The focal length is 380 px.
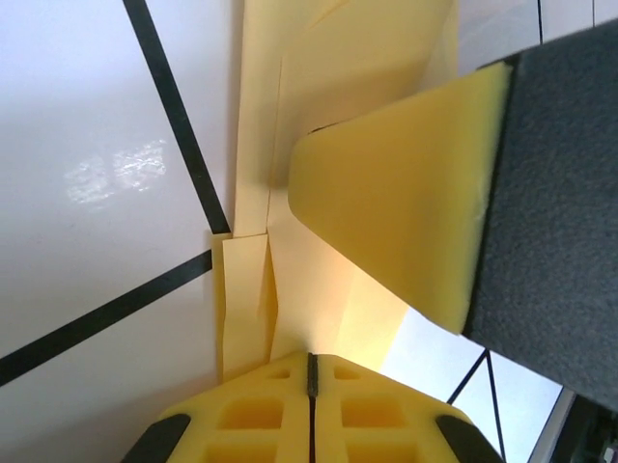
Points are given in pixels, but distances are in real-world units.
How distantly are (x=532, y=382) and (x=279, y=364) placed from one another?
197mm

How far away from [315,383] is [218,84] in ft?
0.21

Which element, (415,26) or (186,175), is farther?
(415,26)

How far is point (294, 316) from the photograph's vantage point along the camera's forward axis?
0.314 ft

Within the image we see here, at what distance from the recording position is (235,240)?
0.270ft

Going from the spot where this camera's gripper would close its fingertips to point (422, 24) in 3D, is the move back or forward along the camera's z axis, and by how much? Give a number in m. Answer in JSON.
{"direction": "forward", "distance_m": 0.028}

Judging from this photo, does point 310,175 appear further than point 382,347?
No

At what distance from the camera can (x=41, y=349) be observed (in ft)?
0.20

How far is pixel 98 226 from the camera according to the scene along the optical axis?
66mm

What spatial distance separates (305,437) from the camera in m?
0.06

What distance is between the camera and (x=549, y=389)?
0.24 meters

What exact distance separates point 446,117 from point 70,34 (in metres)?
0.06

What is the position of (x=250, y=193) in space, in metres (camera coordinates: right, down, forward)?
(-0.012, -0.009, 0.084)

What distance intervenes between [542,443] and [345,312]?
0.22 metres

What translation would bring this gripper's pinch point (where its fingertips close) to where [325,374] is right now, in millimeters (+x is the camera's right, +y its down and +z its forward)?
(2, -5, -15)

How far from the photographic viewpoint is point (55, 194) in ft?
0.20

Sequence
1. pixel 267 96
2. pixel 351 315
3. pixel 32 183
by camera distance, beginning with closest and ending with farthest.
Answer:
1. pixel 32 183
2. pixel 267 96
3. pixel 351 315

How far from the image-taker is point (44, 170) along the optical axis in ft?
0.20

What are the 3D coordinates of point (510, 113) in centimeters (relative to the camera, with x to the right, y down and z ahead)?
(2.5, -1.5, 4.6)

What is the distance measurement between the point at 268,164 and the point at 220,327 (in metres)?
0.04

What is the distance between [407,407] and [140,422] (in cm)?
5.0

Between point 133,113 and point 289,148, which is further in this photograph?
point 289,148

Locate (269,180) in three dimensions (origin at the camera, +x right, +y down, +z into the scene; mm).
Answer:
(-9, -12, 87)

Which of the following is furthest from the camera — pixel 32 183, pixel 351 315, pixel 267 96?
pixel 351 315

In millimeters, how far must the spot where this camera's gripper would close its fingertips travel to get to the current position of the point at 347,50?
83

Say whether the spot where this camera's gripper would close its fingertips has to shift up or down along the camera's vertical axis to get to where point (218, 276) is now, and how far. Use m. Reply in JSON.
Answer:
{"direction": "up", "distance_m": 0.025}

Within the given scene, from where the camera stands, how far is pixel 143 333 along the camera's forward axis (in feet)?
0.24
